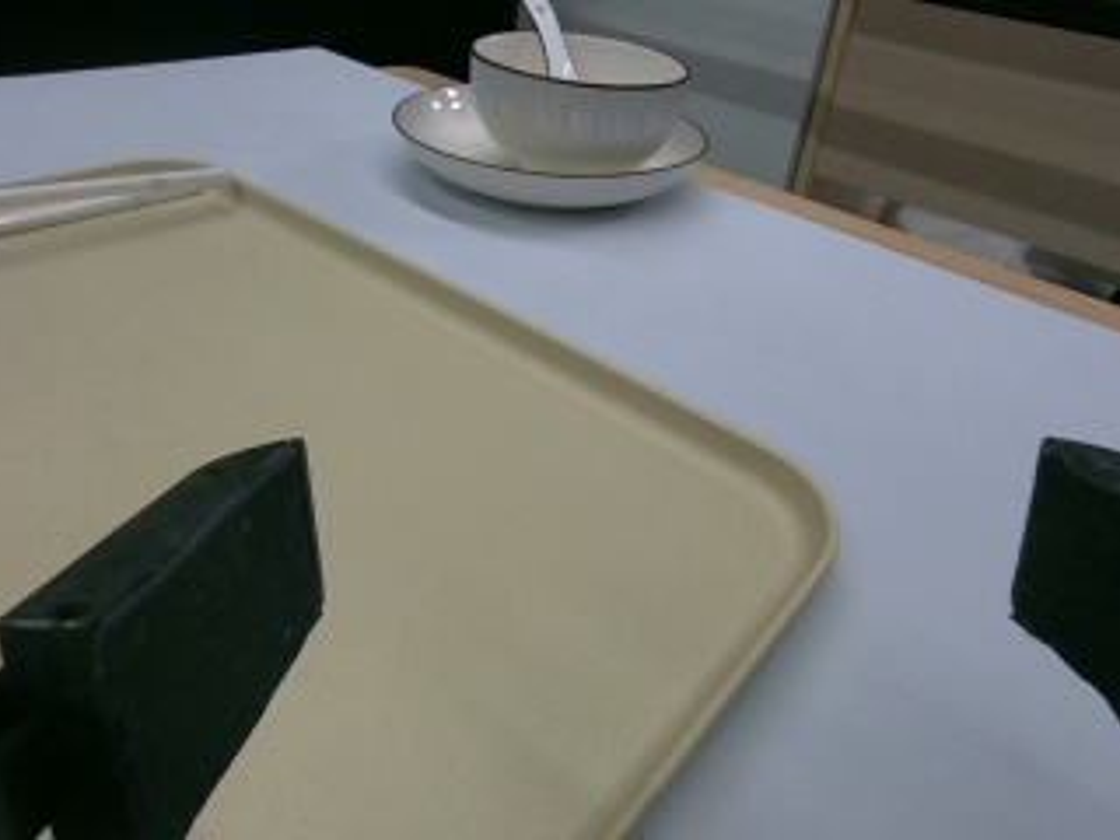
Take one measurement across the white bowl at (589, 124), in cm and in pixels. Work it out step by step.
True span ≈ 10.4 cm
Edges: (477, 101), (684, 101)
Apparent span = 684 - 477 = 207 px
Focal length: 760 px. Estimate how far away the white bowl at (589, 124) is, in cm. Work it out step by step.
Depth = focal length × true span / apparent span = 760 × 10.4 / 207 = 38.2 cm
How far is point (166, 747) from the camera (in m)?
0.063
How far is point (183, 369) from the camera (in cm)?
25.8
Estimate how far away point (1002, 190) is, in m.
1.292
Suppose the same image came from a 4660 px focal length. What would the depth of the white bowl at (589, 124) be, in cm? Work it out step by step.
Depth = focal length × true span / apparent span = 4660 × 10.4 / 207 = 234.1 cm
